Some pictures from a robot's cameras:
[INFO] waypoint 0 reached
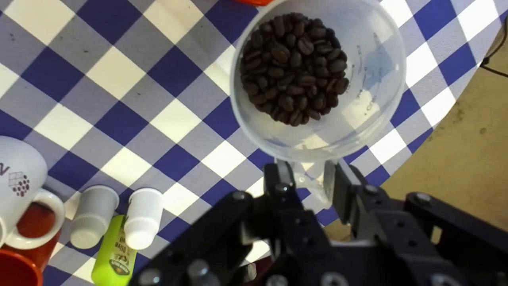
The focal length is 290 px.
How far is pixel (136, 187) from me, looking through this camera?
approximately 14.9 in
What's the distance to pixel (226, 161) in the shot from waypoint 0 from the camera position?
approximately 15.2 in
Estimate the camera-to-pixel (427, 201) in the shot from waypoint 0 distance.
approximately 4.6 in
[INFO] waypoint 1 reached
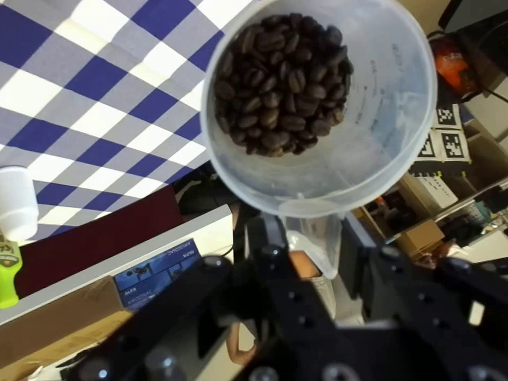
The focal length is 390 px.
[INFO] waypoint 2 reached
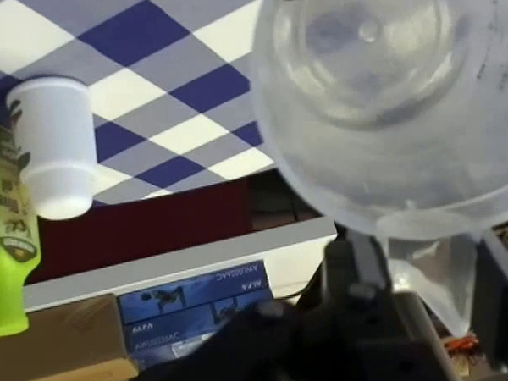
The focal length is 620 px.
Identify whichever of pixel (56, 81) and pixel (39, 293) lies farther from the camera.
pixel (39, 293)
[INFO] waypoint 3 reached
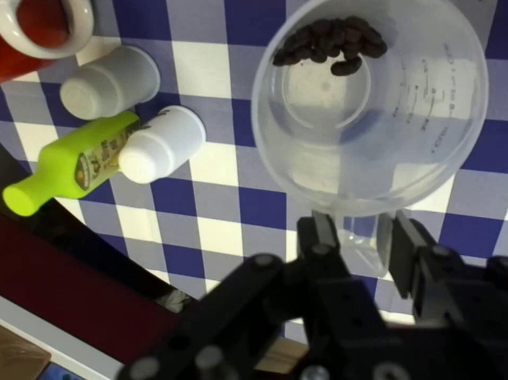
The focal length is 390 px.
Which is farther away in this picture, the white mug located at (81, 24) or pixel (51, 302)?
pixel (51, 302)
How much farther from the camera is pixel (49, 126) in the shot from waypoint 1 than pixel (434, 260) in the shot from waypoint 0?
10.9 in
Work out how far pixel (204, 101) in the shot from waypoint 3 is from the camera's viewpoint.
approximately 12.5 in
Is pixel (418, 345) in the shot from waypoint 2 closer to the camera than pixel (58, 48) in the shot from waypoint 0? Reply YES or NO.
YES
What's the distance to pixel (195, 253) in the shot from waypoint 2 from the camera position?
approximately 29.6 in
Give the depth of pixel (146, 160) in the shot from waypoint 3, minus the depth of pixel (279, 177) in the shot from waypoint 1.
4.6 in
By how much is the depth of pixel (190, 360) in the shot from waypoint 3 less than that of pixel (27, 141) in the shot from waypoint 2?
10.0 in
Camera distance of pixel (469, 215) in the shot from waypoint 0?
approximately 4.3 in
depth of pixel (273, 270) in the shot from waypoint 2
approximately 32.7 in
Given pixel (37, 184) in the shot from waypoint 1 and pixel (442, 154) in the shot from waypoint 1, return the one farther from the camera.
pixel (442, 154) in the shot from waypoint 1
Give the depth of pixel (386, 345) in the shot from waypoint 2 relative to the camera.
approximately 4.0 in
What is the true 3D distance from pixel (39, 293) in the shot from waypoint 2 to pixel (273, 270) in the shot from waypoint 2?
approximately 11.3 in
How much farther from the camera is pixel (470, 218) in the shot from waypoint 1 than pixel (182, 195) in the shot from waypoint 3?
85.8 in
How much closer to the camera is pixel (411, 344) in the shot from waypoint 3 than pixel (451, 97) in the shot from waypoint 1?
89.6 in
